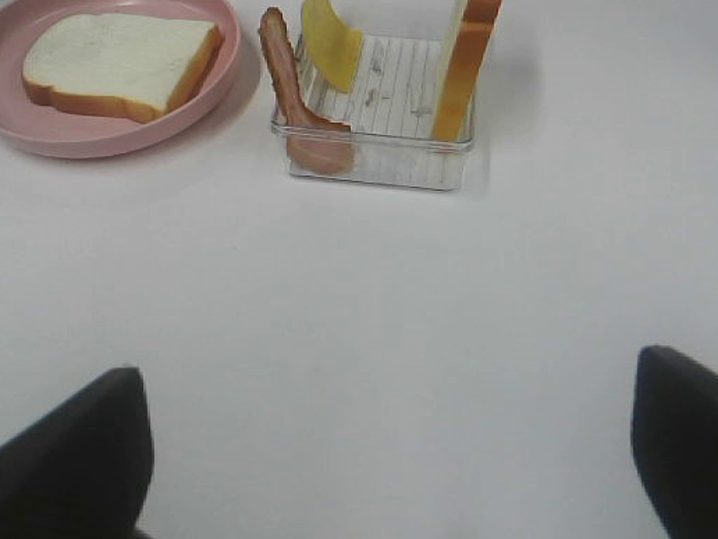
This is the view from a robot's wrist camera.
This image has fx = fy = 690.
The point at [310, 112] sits 18.4 inches from the camera.
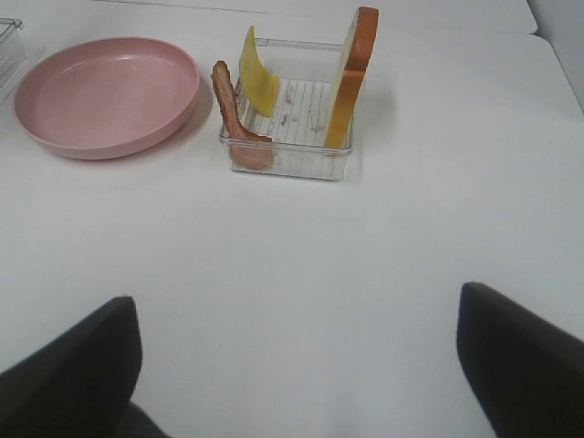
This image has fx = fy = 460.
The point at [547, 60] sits 24.5 inches from the camera.
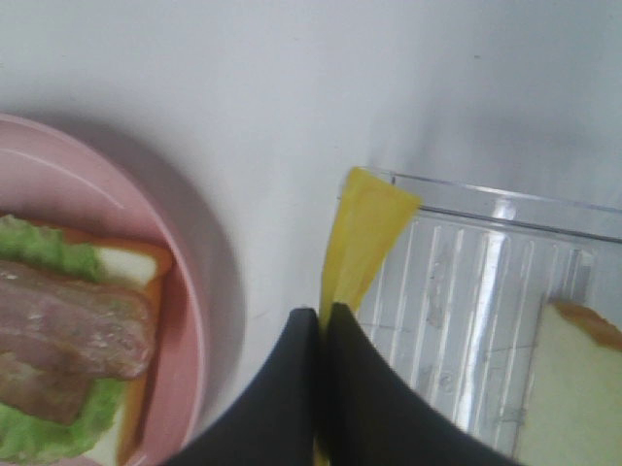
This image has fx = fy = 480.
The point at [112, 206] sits 9.4 inches from the camera.
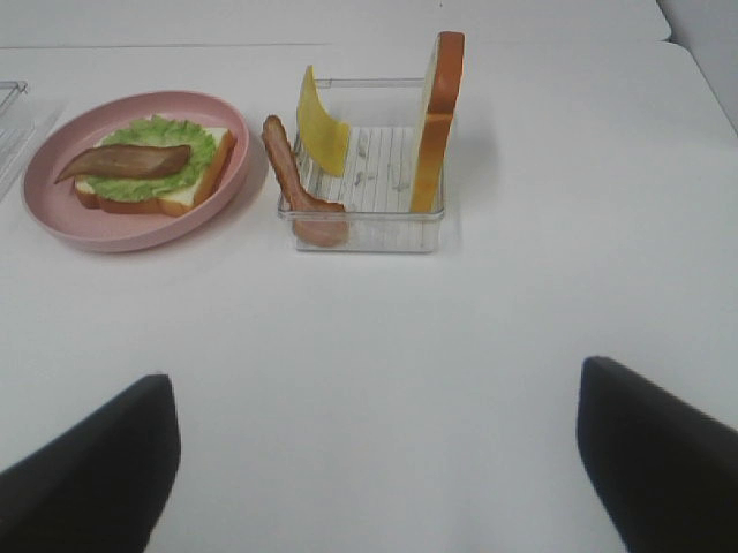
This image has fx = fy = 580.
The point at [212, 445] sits 15.0 inches from the camera.
